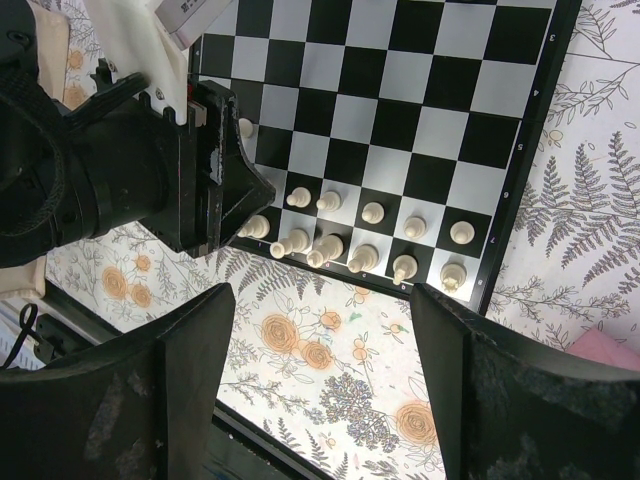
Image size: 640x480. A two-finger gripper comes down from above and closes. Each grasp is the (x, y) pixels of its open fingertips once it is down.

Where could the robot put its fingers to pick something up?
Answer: [[324, 222], [335, 278]]

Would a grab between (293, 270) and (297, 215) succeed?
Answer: Yes

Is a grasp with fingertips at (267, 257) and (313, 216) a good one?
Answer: Yes

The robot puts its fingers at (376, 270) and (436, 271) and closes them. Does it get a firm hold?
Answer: Yes

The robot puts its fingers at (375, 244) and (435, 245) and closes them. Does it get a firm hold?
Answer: No

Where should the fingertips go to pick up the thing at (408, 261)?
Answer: [[391, 286], [420, 249]]

